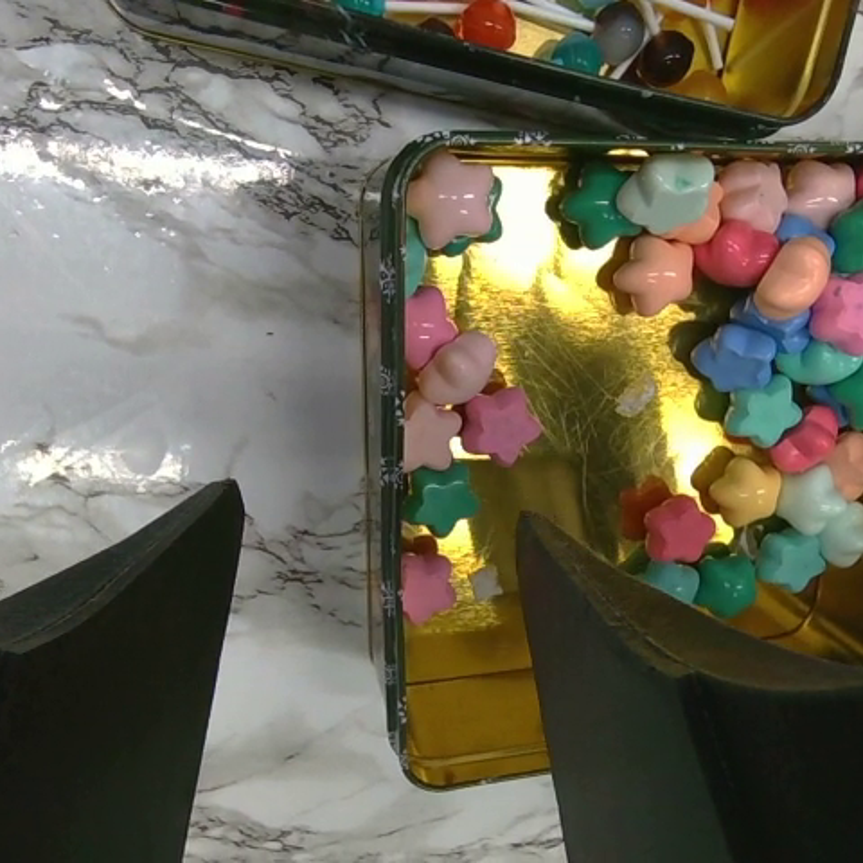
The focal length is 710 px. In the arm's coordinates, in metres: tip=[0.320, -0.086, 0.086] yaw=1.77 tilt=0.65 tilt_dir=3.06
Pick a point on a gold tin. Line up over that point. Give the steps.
Gold tin: pixel (464, 727)
Spot straight below the gripper: (332, 444)
Gap right in the picture ≈ 0.036 m
Gap up in the picture ≈ -0.086 m
Picture right, in the arm's axes = (cos(yaw), sin(yaw)) = (cos(1.77), sin(1.77)) = (-0.198, 0.980)
Picture up, in the arm's axes = (-sin(yaw), cos(yaw)) = (-0.980, -0.198)
Move = gap right × picture right + gap up × picture up = 0.036 × (-0.198, 0.980) + (-0.086) × (-0.980, -0.198) = (0.077, 0.052) m
Goal = tip + move = (0.320, -0.086) + (0.077, 0.052) = (0.397, -0.034) m
Length of the move = √(0.077² + 0.052²) = 0.093 m
Lined up before moving (within 0.02 m)? 0.093 ≥ 0.02, so no
